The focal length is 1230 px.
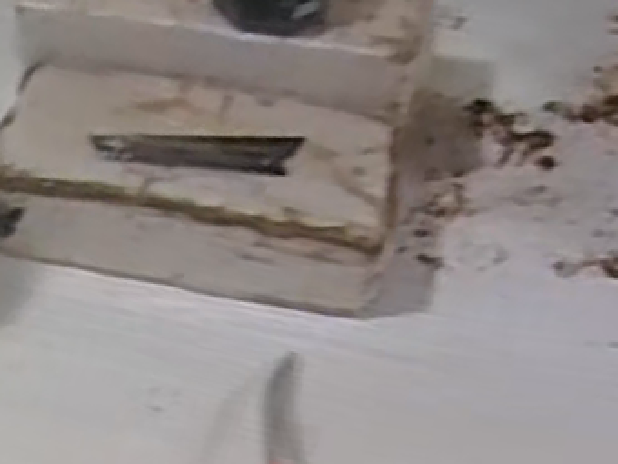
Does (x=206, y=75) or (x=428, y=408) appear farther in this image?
(x=206, y=75)

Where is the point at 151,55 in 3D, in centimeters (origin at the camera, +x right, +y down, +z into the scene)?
(-8.5, -9.5, 66.3)

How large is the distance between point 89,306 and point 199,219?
0.252 feet

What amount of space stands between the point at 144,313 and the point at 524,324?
0.644ft

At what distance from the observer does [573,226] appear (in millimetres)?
707

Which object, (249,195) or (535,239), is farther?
(535,239)

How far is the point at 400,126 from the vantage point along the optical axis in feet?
2.188

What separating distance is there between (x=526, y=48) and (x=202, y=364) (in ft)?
1.117

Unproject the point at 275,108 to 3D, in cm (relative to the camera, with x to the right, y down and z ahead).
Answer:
(-1.8, -6.6, 66.4)

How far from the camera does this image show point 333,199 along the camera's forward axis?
0.613 meters

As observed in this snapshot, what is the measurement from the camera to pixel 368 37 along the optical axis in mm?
653

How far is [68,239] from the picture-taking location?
2.059ft

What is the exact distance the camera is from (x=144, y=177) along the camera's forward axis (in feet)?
2.011

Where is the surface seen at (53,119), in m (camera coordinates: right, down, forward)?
(-0.135, -0.060, 0.642)

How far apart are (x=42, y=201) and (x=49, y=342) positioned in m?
0.073

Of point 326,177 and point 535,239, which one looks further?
point 535,239

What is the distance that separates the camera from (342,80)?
0.660m

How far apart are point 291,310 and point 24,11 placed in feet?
0.715

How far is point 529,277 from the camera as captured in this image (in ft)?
2.210

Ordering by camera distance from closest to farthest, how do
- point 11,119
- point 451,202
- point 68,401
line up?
point 68,401 < point 11,119 < point 451,202

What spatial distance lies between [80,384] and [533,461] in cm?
21.9

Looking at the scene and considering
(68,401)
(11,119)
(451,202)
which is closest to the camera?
(68,401)

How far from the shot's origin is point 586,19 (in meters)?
0.848
